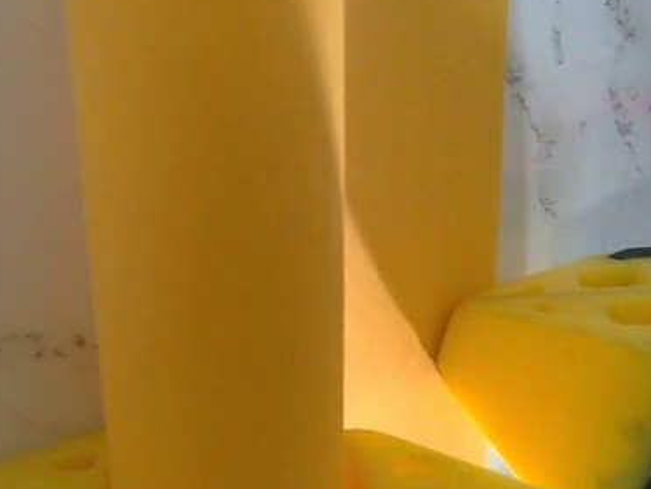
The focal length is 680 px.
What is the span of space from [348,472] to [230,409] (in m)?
0.026

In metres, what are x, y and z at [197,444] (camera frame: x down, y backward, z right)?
(0.020, -0.065, -0.012)

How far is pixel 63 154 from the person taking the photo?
75 mm

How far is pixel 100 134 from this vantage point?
6.0cm

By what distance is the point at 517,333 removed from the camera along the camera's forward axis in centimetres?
10.9

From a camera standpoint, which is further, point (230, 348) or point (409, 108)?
point (409, 108)

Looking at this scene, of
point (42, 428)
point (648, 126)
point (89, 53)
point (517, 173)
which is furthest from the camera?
point (648, 126)

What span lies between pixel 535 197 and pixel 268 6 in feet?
0.293

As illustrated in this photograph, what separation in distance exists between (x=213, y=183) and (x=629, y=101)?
11.7cm

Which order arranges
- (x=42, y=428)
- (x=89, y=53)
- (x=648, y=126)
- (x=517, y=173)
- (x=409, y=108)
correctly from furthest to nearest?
(x=648, y=126)
(x=517, y=173)
(x=409, y=108)
(x=42, y=428)
(x=89, y=53)

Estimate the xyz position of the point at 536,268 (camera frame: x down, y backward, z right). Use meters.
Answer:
(0.005, -0.140, 0.041)

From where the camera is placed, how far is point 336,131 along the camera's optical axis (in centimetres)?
6.6

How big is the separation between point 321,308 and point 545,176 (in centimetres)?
8.2

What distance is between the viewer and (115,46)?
0.057m

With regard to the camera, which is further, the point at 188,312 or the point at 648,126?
the point at 648,126

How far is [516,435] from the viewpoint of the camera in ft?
0.361

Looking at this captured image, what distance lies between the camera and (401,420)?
0.395 feet

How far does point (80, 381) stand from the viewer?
0.268ft

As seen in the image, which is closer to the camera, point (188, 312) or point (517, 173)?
point (188, 312)

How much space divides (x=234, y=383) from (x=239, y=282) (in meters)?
0.010

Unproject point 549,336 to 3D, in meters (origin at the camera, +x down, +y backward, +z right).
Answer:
(0.014, -0.105, 0.032)

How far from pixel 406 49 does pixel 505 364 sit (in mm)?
51

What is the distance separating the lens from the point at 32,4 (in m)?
0.069
